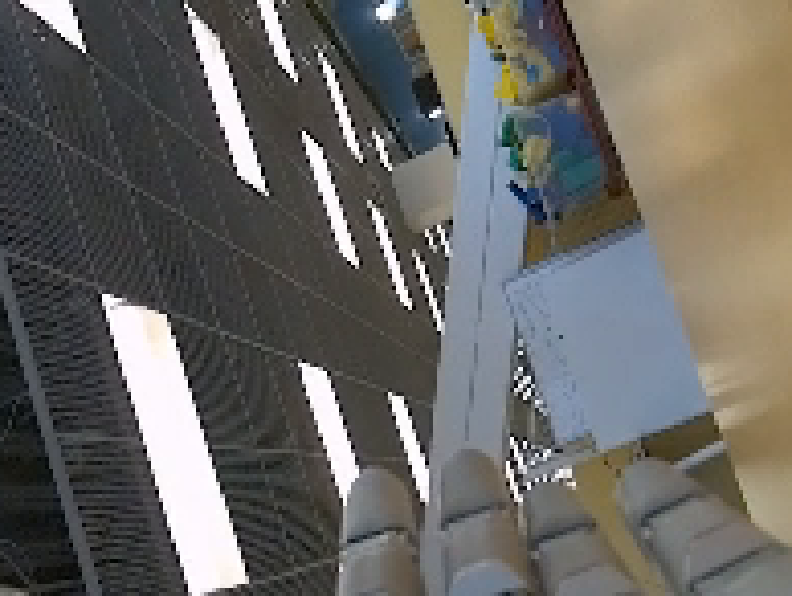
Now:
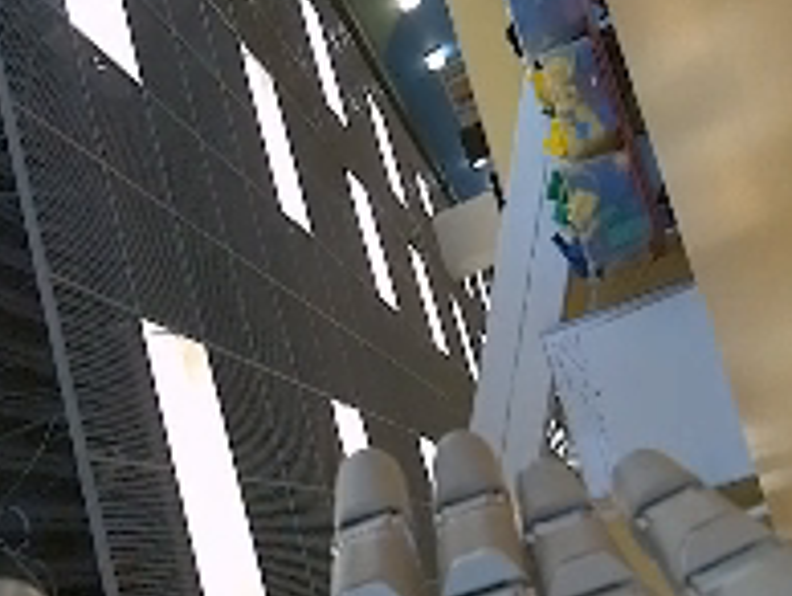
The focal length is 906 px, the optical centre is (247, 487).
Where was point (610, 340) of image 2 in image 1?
[569, 285]
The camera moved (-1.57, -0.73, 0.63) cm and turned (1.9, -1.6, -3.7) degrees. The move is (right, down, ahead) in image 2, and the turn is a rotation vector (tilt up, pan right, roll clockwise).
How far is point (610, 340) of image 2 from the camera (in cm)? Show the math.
Match in image 1: (569, 285)
Lens distortion: small, but non-square pixels can throw off triangulation
Estimated depth ≈ 454.4 cm
